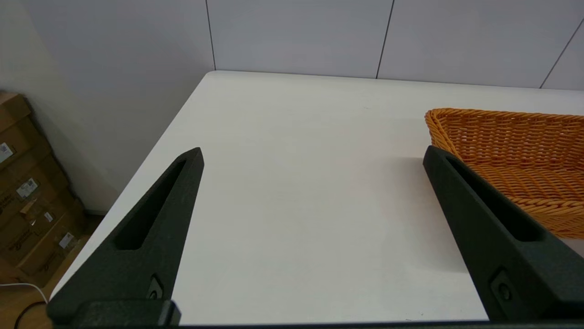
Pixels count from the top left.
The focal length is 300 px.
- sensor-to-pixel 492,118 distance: 431 mm
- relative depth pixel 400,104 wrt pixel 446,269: 306 mm
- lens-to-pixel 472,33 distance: 659 mm
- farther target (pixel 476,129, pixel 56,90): pixel 56,90
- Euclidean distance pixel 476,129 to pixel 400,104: 215 mm
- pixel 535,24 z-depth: 644 mm
